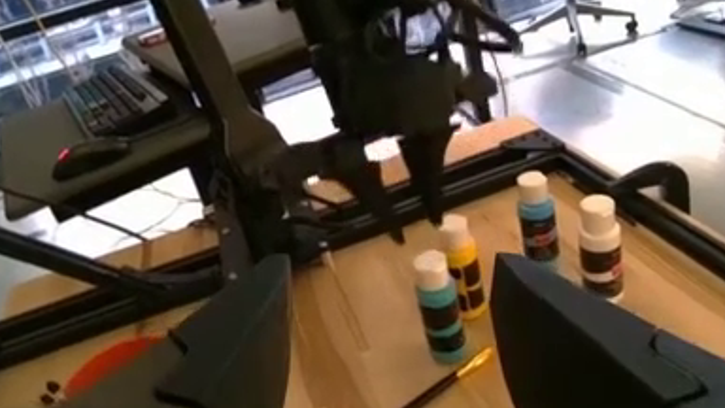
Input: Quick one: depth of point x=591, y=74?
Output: Roughly 3.10 m.
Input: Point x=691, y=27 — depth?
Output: Depth: 3.26 m.
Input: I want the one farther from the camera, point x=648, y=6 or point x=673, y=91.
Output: Farther: point x=648, y=6
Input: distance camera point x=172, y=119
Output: 1.07 m from the camera.
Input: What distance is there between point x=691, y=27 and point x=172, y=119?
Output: Around 3.14 m, point to point.
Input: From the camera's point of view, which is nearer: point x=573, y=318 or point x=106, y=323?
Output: Pretty sure it's point x=573, y=318.
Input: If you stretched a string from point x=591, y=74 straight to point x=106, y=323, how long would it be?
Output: Close to 2.92 m.
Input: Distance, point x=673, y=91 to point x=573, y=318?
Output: 3.03 m
